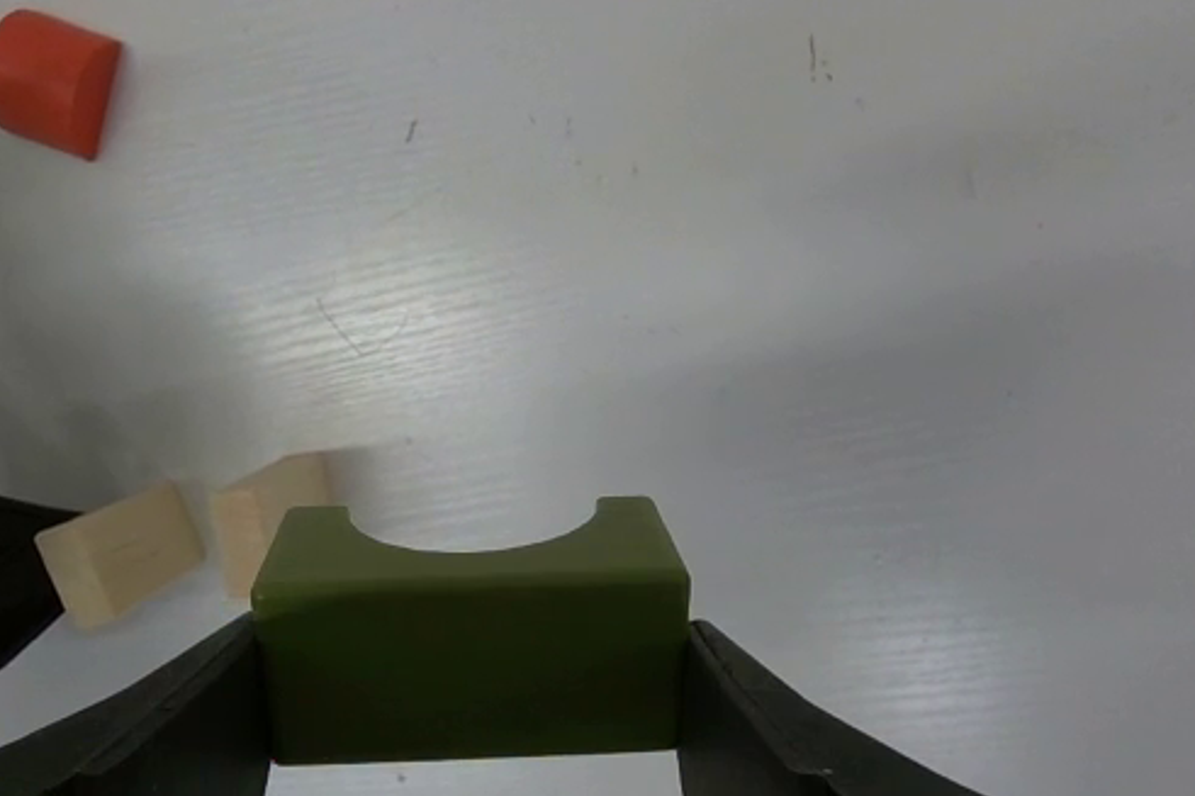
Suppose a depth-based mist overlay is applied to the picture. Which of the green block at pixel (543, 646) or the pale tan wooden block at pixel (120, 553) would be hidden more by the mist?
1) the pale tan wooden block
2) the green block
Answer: 1) the pale tan wooden block
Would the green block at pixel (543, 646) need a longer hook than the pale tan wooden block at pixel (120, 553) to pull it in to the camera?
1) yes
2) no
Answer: 2) no
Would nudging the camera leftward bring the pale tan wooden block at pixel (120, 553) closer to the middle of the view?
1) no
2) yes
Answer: 2) yes
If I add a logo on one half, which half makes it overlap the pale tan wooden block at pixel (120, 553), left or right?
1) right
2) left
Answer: 2) left
